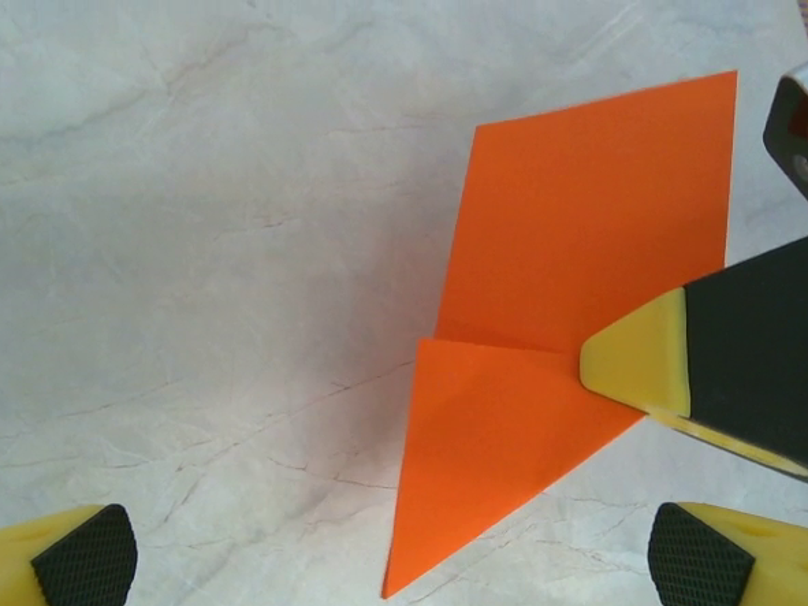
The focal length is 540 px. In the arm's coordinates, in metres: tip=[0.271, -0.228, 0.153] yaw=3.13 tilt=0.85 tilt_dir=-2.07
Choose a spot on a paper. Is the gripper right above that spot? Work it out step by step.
Paper: pixel (558, 274)
Spot straight below the gripper: (223, 504)
Error right in the picture ≈ 0.088 m
Error up in the picture ≈ 0.077 m
Picture right, in the arm's axes = (cos(yaw), sin(yaw)) = (cos(3.13), sin(3.13)) = (-1.000, 0.012)
Picture up, in the arm's axes = (-sin(yaw), cos(yaw)) = (-0.012, -1.000)
Move = error right × picture right + error up × picture up = 0.088 × (-1.000, 0.012) + 0.077 × (-0.012, -1.000) = (-0.089, -0.076) m
Goal = tip + move = (0.271, -0.228) + (-0.089, -0.076) = (0.182, -0.304) m
Distance to move = √((-0.089)² + (-0.076)²) = 0.117 m
Lined up (within 0.02 m)? 0.117 ≥ 0.02, so no
